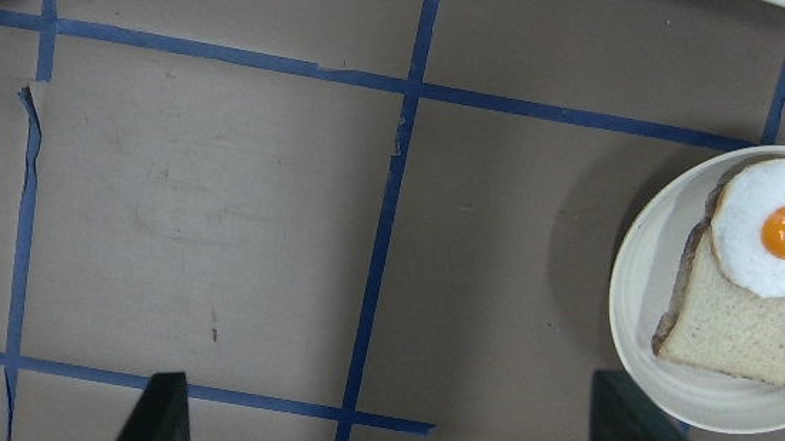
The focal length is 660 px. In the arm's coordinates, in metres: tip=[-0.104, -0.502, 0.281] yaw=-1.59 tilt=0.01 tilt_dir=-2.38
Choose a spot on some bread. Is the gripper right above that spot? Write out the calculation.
Bread: at (720, 327)
Where the gripper would land: (349, 183)
Gap right in the picture ≈ 0.248 m
Gap up in the picture ≈ -0.100 m
Picture right, in the arm's axes = (cos(yaw), sin(yaw)) = (cos(-1.59), sin(-1.59)) = (-0.019, -1.000)
Picture up, in the arm's axes = (-sin(yaw), cos(yaw)) = (1.000, -0.019)
Move = gap right × picture right + gap up × picture up = 0.248 × (-0.019, -1.000) + (-0.100) × (1.000, -0.019) = (-0.105, -0.246) m
New position = tip + move = (-0.104, -0.502) + (-0.105, -0.246) = (-0.209, -0.748) m
Length of the move = √((-0.105)² + (-0.246)²) = 0.267 m
Lined up (within 0.02 m)? 0.267 ≥ 0.02, so no
